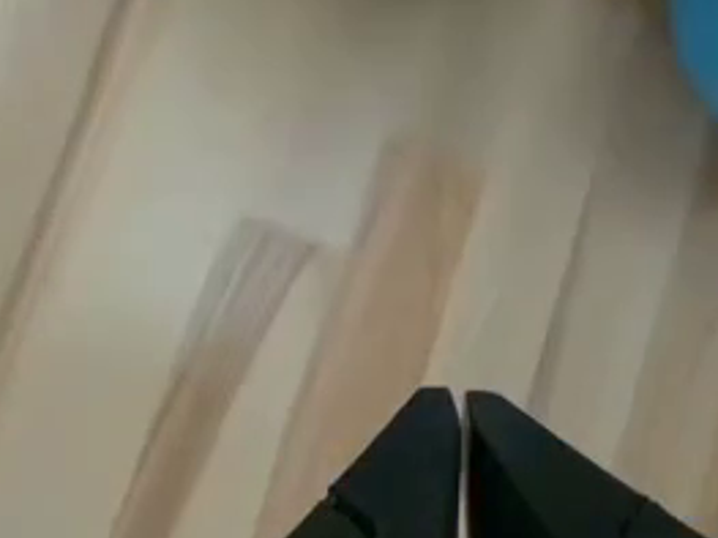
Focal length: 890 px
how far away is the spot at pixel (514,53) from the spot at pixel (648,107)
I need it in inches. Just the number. 2.5
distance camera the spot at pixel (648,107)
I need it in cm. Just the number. 36.2
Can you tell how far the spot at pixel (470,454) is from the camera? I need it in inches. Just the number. 3.5
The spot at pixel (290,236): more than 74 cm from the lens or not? No.
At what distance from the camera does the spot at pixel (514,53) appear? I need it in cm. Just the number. 34.2
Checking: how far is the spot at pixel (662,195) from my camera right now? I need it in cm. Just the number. 36.3
